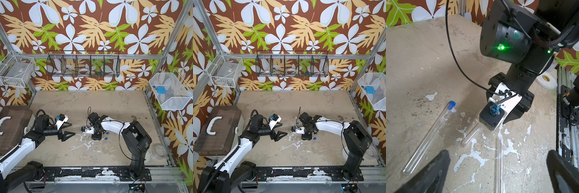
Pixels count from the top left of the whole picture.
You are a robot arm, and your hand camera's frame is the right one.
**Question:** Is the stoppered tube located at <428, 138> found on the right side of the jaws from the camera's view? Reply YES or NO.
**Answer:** NO

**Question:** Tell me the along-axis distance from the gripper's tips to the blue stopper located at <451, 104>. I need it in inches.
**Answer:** In the gripper's forward direction, the gap from the tips to the blue stopper located at <451, 104> measures 7.1 in.

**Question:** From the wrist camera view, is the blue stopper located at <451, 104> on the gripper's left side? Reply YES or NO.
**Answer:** YES

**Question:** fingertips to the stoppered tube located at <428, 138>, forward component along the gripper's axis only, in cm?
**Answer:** In the gripper's forward direction, the gap from the tips to the stoppered tube located at <428, 138> measures 10.7 cm.

